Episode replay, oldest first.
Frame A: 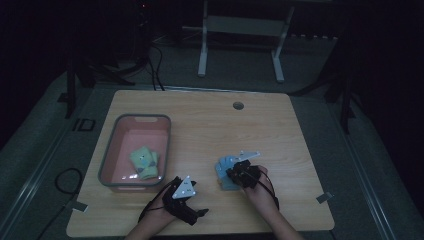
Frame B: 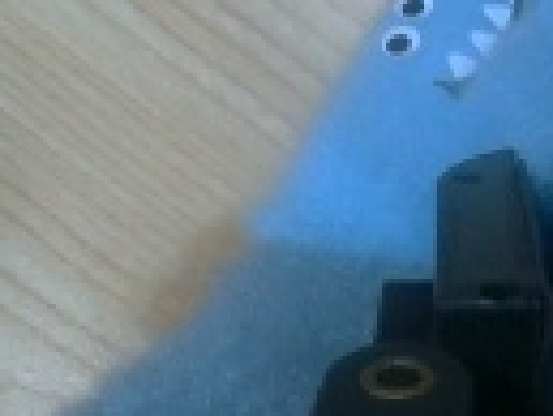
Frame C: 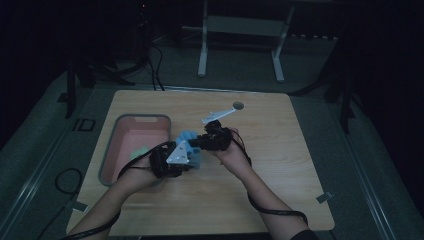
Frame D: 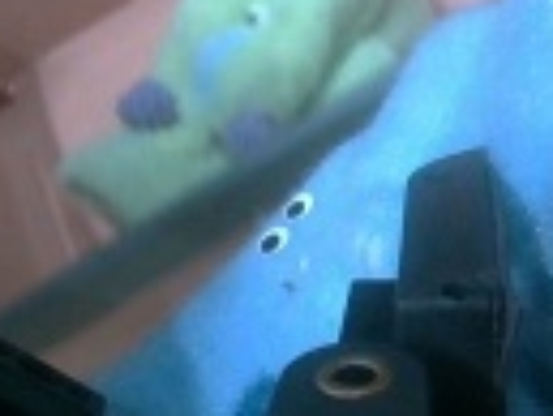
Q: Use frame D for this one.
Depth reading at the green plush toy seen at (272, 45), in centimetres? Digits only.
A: 27
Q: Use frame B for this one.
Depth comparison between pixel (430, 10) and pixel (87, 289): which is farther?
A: pixel (87, 289)
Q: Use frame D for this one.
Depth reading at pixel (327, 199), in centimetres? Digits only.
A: 13
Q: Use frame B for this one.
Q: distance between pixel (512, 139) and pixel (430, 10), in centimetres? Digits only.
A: 2
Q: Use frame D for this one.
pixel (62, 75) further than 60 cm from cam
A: No.
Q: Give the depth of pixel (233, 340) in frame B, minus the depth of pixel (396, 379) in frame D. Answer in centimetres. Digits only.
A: 4
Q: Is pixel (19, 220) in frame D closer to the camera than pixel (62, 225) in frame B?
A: No.
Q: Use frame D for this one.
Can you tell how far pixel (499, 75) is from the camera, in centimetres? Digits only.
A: 10
